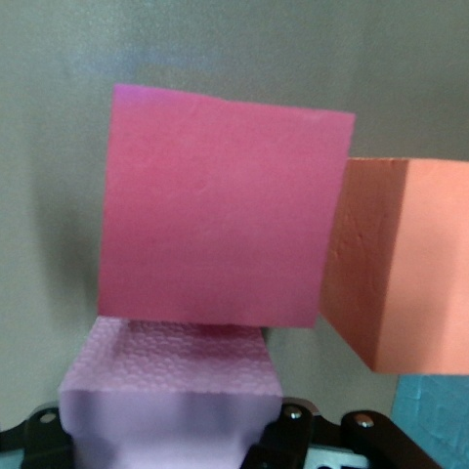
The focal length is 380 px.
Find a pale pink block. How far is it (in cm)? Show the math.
Position in the image: (223, 191)
Endpoints: (104, 198), (330, 224)
Apparent span = √((330 − 104)² + (224 − 198)²) = 227 px
Physical span ≈ 5.8 cm
Depth = focal length × physical span ÷ apparent span = 380 × 5.8 ÷ 227 = 9.7 cm
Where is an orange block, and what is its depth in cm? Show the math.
Position in the image: (418, 290)
Endpoints: (416, 373), (421, 160)
Apparent span = √((421 − 416)² + (373 − 160)²) = 213 px
Physical span ≈ 6.2 cm
Depth = focal length × physical span ÷ apparent span = 380 × 6.2 ÷ 213 = 11.1 cm
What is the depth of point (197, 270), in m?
0.10
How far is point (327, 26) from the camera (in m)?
0.14
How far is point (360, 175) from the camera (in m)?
0.13
